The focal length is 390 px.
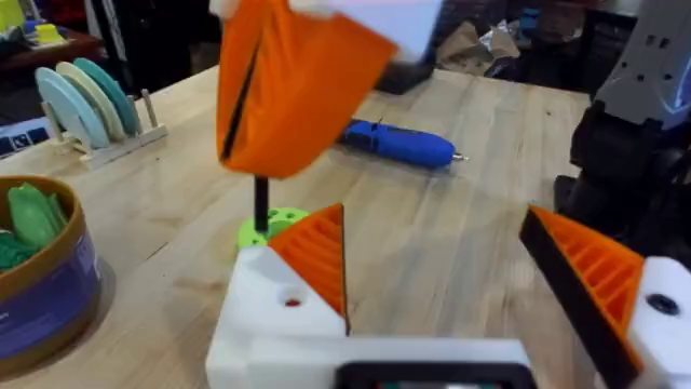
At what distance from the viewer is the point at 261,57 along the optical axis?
0.347 ft

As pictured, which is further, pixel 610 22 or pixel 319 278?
pixel 610 22

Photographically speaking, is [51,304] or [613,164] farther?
[613,164]

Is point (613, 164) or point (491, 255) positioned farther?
point (491, 255)

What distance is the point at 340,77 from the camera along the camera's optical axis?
0.301 feet

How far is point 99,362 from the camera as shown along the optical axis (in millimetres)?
303

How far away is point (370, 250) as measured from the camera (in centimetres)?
41.8

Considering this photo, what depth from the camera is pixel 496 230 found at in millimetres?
455

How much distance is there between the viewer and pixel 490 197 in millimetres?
508

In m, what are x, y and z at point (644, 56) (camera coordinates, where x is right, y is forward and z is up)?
(0.251, 0.327, 0.118)

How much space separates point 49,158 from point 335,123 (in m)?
0.591

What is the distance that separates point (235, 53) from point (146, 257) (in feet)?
1.090

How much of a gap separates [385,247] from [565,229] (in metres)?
0.285

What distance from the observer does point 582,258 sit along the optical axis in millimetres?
130

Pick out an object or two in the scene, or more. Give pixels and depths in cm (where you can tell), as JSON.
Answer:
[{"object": "bucket", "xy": [43, 282], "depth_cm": 26.5}, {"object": "holder", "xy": [283, 220]}, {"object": "thin dark pin", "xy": [261, 205]}]

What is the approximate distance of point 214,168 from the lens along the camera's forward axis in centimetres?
53.5

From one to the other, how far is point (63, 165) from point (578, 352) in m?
0.627

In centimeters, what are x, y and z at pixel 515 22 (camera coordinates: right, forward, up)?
(76.2, 173.0, 77.5)
